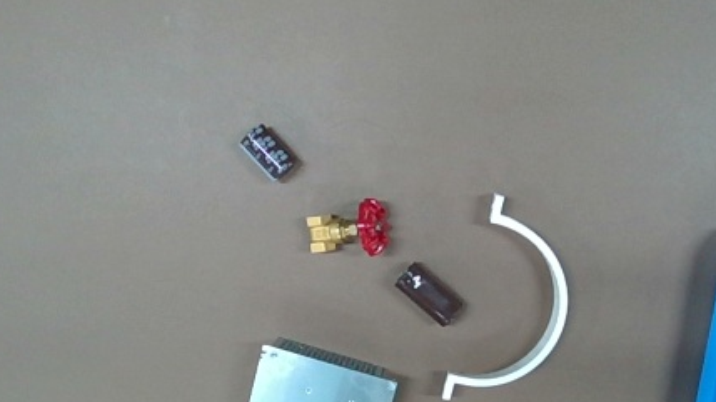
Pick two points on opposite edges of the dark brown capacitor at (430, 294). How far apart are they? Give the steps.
Real span ≈ 6.0 cm
Edge pixels: (405, 272), (454, 315)
Span in the image = √((454 - 405)² + (315 - 272)²) = 65 px
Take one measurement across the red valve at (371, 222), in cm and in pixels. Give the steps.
Real span ≈ 5.0 cm
Edge pixels: (367, 198), (378, 254)
Span in the image = √((378 - 367)² + (254 - 198)²) = 57 px
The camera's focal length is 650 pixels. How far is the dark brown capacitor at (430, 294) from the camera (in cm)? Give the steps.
Depth = focal length · real span / span in the image = 650 · 6.0 / 65 = 60.0 cm
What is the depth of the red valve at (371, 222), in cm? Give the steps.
Depth = focal length · real span / span in the image = 650 · 5.0 / 57 = 57.0 cm
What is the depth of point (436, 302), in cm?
59.9
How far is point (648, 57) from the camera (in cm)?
57.5
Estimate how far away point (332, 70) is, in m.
0.594
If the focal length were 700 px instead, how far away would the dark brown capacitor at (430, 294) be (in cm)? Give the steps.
Depth = focal length · real span / span in the image = 700 · 6.0 / 65 = 64.6 cm
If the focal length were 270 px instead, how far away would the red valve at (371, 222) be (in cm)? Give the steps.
Depth = focal length · real span / span in the image = 270 · 5.0 / 57 = 23.7 cm
